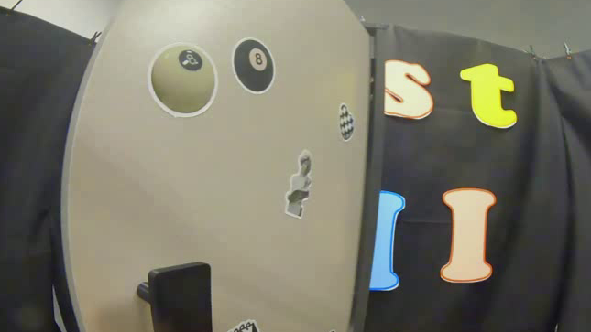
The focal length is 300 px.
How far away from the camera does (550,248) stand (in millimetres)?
669

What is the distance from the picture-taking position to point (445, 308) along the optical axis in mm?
723

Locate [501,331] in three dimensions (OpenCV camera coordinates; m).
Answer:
(0.657, 0.569, 0.642)

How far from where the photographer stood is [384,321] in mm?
751

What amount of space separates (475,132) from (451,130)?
0.278 feet

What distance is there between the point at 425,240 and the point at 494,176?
0.33m

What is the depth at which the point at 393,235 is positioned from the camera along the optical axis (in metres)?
0.81

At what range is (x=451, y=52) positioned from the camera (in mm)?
930

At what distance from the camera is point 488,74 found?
884 mm

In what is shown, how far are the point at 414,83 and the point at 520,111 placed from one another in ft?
1.31

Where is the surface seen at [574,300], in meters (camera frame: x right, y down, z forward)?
(0.852, 0.409, 0.518)

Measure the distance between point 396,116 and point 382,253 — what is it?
0.49 metres

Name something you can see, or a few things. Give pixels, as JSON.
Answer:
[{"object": "grey sticker-covered cabinet door", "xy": [224, 186]}]

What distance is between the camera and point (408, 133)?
88.0 cm

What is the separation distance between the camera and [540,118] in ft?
2.59
